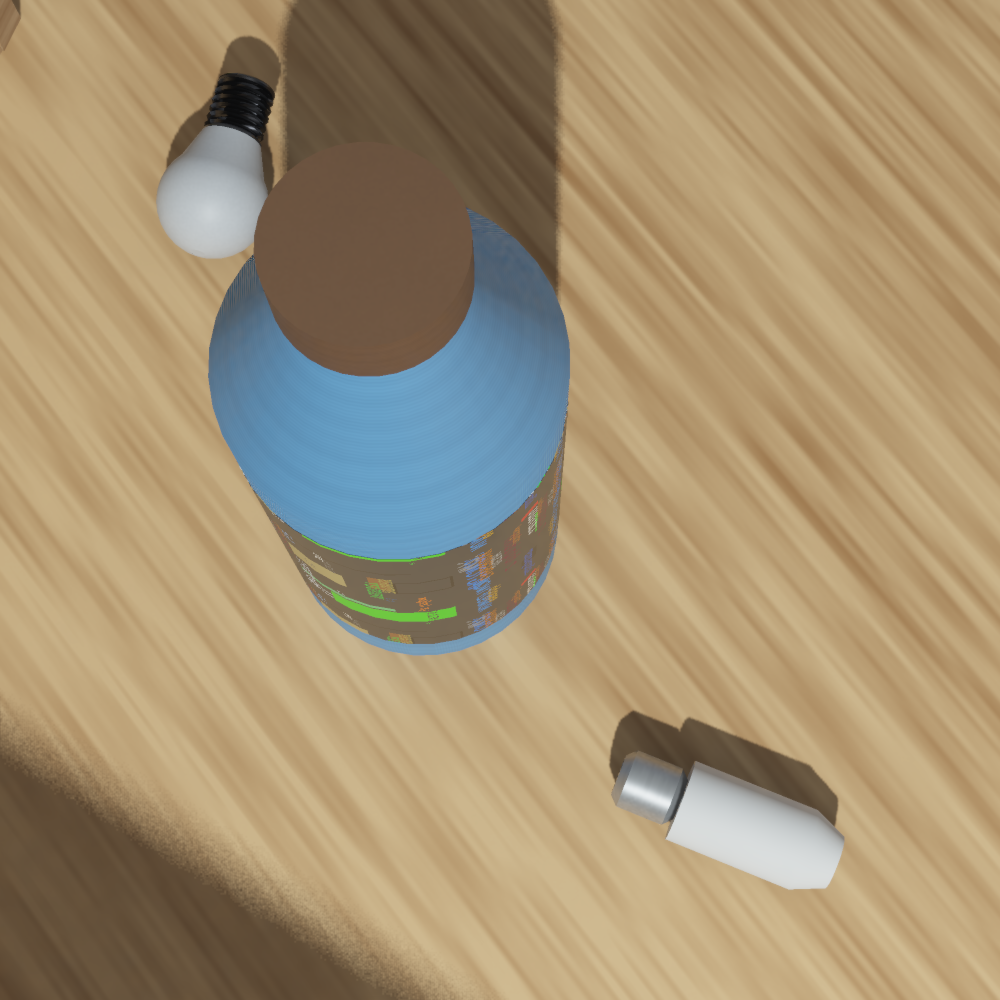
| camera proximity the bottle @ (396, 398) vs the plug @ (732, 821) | bottle |
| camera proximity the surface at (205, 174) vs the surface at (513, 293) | surface at (513, 293) |
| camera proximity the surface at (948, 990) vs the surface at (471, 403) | surface at (471, 403) |
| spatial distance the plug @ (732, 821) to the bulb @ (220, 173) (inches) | 7 |
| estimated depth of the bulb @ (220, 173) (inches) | 16 |
